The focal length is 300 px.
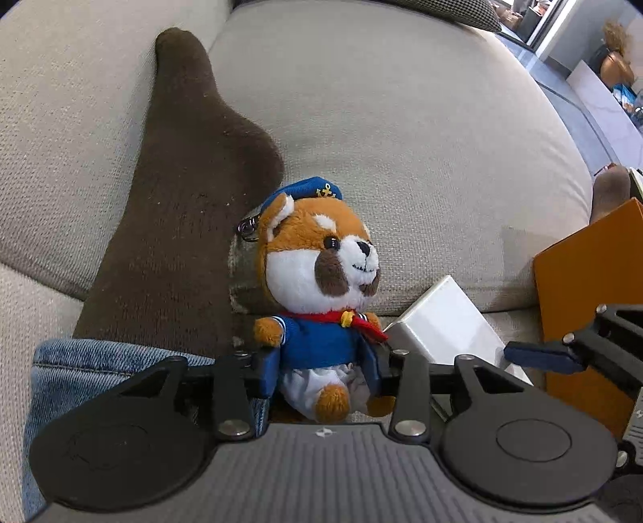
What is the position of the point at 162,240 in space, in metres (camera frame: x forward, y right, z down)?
(0.140, -0.084, -0.016)

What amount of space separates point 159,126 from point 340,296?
174mm

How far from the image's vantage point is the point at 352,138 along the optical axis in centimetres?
23.3

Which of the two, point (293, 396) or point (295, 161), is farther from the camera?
point (295, 161)

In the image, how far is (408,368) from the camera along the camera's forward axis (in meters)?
0.091

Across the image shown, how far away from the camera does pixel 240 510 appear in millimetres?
37

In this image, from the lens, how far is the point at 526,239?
0.748 feet

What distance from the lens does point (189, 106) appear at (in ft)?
0.591

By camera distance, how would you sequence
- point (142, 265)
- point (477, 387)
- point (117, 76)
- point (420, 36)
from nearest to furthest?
point (477, 387) < point (142, 265) < point (117, 76) < point (420, 36)

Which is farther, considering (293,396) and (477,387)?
(293,396)

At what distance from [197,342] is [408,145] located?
8.84 inches

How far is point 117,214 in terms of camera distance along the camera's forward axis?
0.571 feet

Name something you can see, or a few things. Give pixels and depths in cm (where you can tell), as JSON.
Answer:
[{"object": "plush dog", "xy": [322, 290], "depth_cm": 12.3}, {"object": "beige sofa cushion", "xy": [422, 141], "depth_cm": 24.4}, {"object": "white box", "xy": [442, 330], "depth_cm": 16.2}, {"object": "orange box", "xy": [591, 304]}, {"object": "denim cuff", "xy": [101, 362], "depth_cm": 8.8}, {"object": "brown sock", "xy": [181, 201], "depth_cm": 15.4}]

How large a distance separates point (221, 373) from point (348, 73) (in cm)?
30.6

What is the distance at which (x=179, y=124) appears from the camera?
0.570 ft

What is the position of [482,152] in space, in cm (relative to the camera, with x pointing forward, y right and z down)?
(25.5, 15.9, -11.9)

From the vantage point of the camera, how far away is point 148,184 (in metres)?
0.154

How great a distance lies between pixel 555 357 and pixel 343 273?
0.113 m
